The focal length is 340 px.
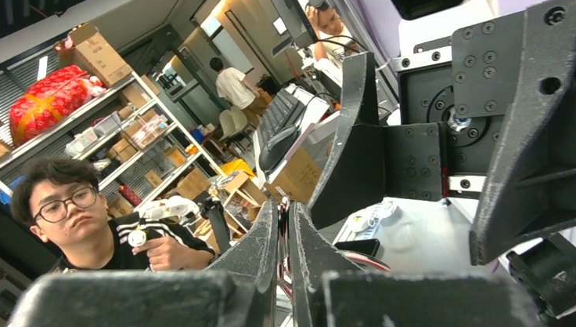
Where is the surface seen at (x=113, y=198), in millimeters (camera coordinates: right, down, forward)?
(-1625, 321, 3120)

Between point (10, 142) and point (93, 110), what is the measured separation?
28.94 inches

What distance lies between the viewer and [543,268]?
38.4 centimetres

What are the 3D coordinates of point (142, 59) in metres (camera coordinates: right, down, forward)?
(-2.091, -1.488, 4.865)

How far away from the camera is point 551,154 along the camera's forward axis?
0.15 m

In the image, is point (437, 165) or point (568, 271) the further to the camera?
point (568, 271)

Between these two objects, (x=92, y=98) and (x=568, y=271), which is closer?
(x=568, y=271)

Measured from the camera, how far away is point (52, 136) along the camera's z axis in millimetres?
2929

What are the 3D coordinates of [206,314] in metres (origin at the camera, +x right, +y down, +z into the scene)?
(-0.008, 0.014, 0.032)

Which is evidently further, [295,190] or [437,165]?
[295,190]

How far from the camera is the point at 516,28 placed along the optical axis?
166 mm

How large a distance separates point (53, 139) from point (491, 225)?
3.57 meters

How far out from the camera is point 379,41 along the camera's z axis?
66.1 centimetres

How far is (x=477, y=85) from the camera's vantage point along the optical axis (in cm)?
18.3

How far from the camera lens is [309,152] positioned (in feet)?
12.45

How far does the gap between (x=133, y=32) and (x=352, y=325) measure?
17.637 feet

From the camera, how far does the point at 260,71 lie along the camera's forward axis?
4952 mm

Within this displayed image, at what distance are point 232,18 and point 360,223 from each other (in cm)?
456.6

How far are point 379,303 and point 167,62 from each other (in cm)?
547.2

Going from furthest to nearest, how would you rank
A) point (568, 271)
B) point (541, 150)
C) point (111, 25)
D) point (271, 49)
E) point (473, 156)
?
point (271, 49), point (111, 25), point (568, 271), point (473, 156), point (541, 150)

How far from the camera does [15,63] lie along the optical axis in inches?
127.60

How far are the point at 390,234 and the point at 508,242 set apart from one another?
0.72m

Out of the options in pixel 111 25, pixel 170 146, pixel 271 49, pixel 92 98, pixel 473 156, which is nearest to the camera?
pixel 473 156
